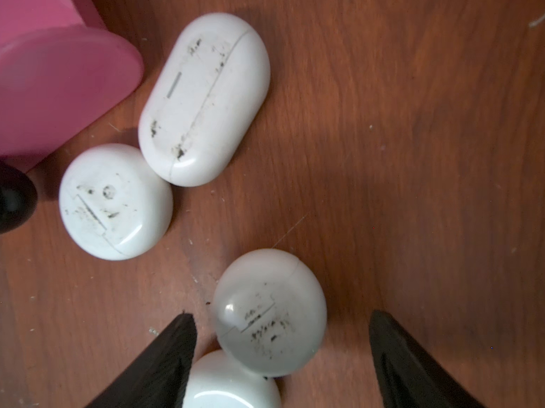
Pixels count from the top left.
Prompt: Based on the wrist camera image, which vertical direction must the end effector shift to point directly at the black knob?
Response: up

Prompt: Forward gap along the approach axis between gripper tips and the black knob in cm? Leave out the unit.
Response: 2.5

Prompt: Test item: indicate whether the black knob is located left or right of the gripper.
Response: left

